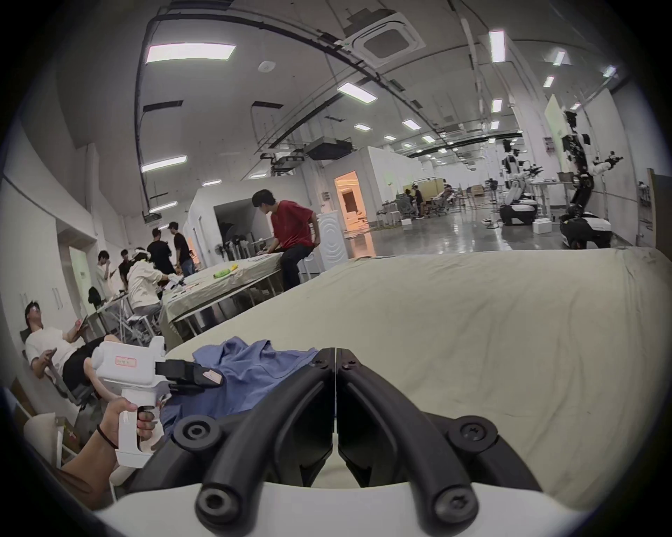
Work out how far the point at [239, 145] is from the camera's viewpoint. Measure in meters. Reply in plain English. It's 6.17m away.
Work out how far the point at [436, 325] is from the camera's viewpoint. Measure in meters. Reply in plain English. It's 0.40m away.
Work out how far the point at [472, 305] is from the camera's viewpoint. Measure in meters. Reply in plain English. It's 0.41m away.
